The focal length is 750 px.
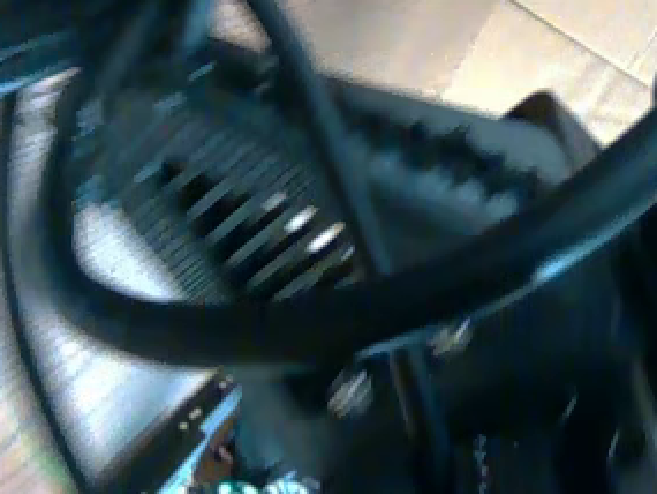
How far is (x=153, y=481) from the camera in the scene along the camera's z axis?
0.542m

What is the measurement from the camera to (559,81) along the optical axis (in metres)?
0.858

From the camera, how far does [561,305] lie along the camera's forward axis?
10.5cm

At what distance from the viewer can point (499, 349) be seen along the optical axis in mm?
107

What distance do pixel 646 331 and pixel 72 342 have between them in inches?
9.60

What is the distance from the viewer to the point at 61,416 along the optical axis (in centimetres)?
35.1

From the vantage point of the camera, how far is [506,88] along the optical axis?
88.2cm

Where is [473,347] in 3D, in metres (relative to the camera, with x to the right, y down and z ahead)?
(0.021, 0.015, 0.108)

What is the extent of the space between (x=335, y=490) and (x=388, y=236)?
3.7cm

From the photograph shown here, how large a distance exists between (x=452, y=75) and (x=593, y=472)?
0.809m

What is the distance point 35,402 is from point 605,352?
26.3 centimetres

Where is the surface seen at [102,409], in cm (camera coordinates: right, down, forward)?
(-11.3, 8.2, 40.4)

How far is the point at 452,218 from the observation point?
10.8 centimetres

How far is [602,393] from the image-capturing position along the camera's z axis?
111 mm

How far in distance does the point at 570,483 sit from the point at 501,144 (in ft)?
0.179

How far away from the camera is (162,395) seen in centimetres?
51.4

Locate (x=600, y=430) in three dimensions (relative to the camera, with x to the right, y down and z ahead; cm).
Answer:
(4.2, 2.8, 11.2)

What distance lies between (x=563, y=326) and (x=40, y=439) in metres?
0.296
